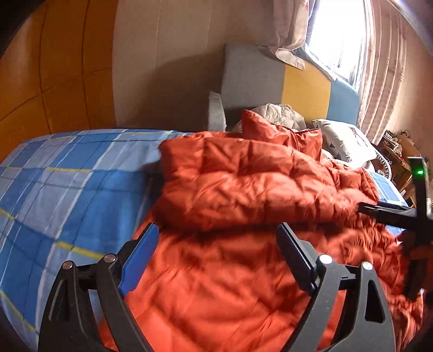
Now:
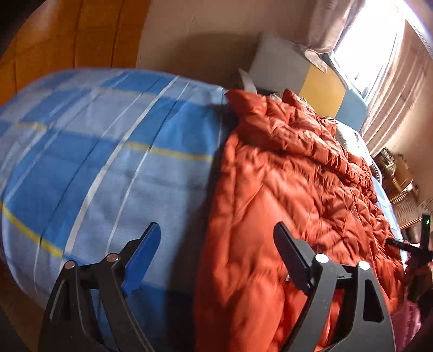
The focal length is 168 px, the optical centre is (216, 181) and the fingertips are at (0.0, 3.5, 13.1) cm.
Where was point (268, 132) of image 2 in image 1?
[186, 208]
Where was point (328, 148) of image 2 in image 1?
[295, 198]
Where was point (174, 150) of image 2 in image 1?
[89, 250]
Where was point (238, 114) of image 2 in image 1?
[163, 178]
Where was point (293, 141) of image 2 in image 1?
[224, 214]
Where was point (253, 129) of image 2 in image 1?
[168, 207]
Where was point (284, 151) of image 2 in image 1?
[209, 232]
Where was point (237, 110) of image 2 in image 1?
[163, 172]
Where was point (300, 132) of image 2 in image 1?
[245, 188]
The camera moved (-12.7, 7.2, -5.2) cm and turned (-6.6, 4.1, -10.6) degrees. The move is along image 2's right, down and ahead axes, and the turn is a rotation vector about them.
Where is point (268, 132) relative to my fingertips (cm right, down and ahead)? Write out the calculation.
Same point in image 1: (186, 208)
Lens distortion: small
Without the rotation = (186, 208) rotated by (6.6, -4.1, 10.6) degrees = (171, 182)
Disparity in x = 171 - 268 = -97 px
Pixels from centre = 171 - 216 = -45 px
Depth = (focal length · move right - pixels from centre · move ahead) / disparity = (168 · (-12.7) - (-45) · (-5.2)) / (-97) = (-2133.6 - 234) / (-97) = -2367.6 / (-97) = 24.4 cm
Right of the camera ≈ 8.1 cm
Down from the camera ≈ -7.7 cm
Offset = (right, down, depth) - fingertips = (8.1, -7.7, 24.4) - (0.0, 3.5, 13.1) = (8.1, -11.2, 11.3) cm
Would closing now pinch that exact spot? no
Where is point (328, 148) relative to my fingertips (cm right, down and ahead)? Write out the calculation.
Same point in image 1: (295, 198)
Lens distortion: too large to triangulate
Estimated depth ≈ 25.8 cm
Right of the camera ≈ 20.9 cm
Down from the camera ≈ -6.2 cm
Offset = (right, down, depth) - fingertips = (20.9, -6.2, 25.8) - (0.0, 3.5, 13.1) = (20.9, -9.7, 12.7) cm
Would closing now pinch that exact spot? no
